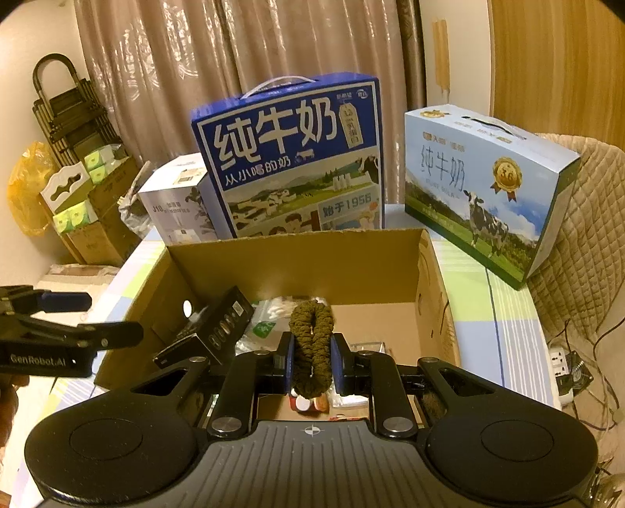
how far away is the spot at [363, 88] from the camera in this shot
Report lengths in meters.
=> ~0.298 meters
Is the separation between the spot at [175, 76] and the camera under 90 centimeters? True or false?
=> false
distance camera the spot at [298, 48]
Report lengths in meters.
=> ~1.028 meters
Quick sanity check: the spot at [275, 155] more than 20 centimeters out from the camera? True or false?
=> true
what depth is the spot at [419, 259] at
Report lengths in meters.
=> ~0.322 meters
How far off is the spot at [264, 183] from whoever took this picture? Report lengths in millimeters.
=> ~334 millimeters
